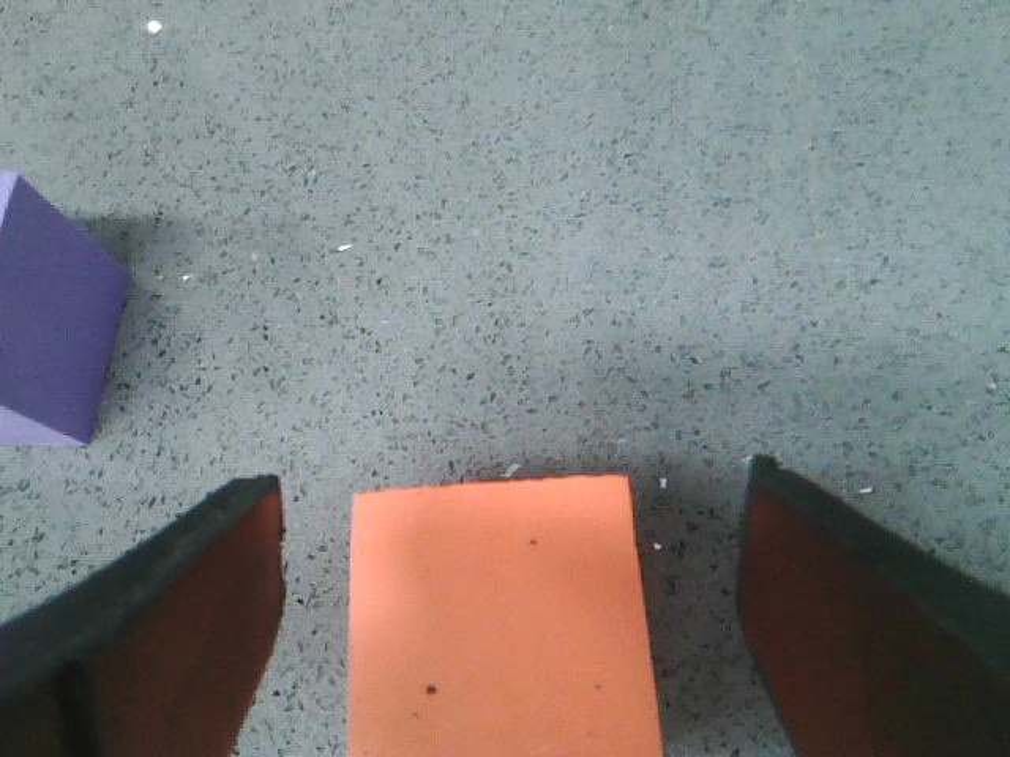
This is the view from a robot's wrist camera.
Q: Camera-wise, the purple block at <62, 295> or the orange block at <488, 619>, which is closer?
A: orange block
